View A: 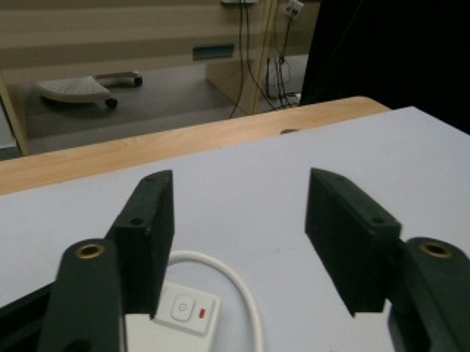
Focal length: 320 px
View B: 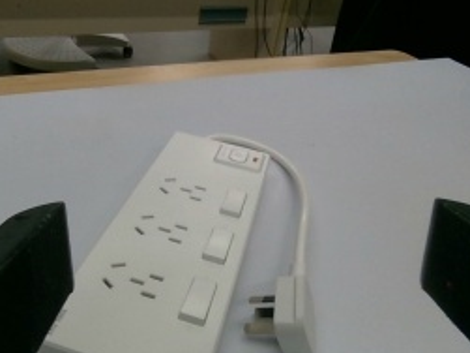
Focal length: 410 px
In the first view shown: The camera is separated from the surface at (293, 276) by 28 cm.
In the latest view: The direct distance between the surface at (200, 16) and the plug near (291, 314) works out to 152 cm.
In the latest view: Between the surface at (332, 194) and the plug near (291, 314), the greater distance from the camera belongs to the surface at (332, 194).
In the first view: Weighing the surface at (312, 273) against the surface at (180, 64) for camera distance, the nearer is the surface at (312, 273).
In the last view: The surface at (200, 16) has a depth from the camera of 156 cm.
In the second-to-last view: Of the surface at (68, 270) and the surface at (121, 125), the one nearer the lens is the surface at (68, 270).
